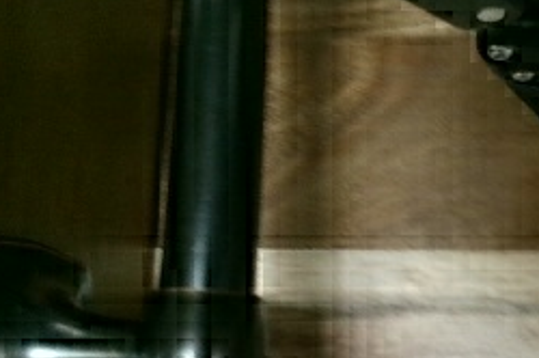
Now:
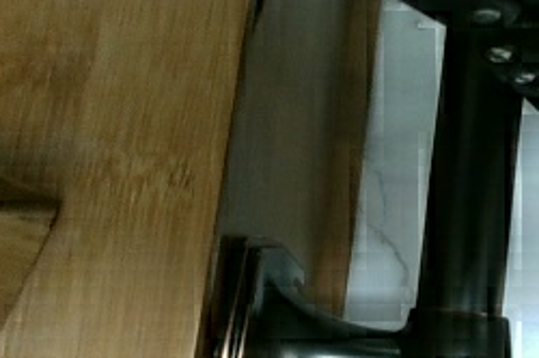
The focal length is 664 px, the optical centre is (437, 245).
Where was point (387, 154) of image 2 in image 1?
out of view
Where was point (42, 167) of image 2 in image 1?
out of view
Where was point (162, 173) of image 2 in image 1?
out of view
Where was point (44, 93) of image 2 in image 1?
out of view
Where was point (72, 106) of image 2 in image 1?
out of view
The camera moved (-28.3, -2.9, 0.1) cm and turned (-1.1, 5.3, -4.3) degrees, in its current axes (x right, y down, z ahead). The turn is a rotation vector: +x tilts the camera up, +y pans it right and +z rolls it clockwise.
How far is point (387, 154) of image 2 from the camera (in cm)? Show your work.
Same point in image 1: out of view, so can't triangulate
Depth: about 24.8 cm
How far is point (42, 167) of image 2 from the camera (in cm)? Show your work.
Same point in image 1: out of view, so can't triangulate
Depth: about 11.5 cm
